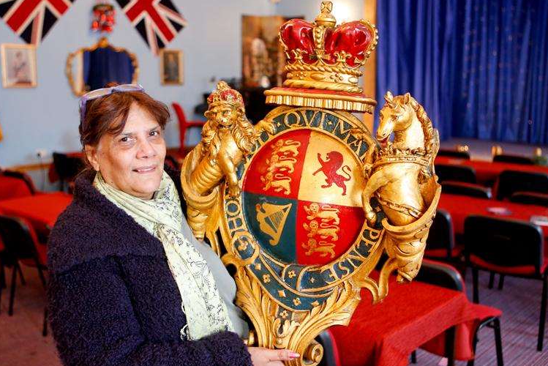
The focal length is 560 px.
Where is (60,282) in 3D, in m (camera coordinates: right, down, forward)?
(-0.46, 0.21, 1.18)

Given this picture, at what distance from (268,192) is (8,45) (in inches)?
297

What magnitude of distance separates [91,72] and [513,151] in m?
6.61

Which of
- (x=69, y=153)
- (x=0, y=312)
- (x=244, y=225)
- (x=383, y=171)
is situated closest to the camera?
(x=383, y=171)

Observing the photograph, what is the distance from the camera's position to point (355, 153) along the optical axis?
113 cm

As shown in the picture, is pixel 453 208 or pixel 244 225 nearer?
pixel 244 225

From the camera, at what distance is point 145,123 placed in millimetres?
1320

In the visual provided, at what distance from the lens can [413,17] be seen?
31.2 feet

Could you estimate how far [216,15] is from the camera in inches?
394

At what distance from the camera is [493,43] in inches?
347

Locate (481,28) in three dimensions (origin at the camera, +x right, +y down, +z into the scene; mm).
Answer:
(3259, -2427, 8881)

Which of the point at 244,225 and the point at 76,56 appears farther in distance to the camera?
the point at 76,56

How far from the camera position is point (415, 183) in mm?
1067

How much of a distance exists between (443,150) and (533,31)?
282 centimetres

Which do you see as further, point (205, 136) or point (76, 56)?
point (76, 56)

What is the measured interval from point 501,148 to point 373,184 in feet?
28.1

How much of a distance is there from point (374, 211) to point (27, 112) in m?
7.81

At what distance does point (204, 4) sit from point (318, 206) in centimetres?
929

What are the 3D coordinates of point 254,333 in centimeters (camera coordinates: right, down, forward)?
(-5, 35, 128)

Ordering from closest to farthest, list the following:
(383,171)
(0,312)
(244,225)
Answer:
(383,171) → (244,225) → (0,312)

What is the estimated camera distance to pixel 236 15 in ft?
33.9

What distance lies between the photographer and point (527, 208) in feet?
14.2

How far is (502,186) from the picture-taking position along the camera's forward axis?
5.53 meters
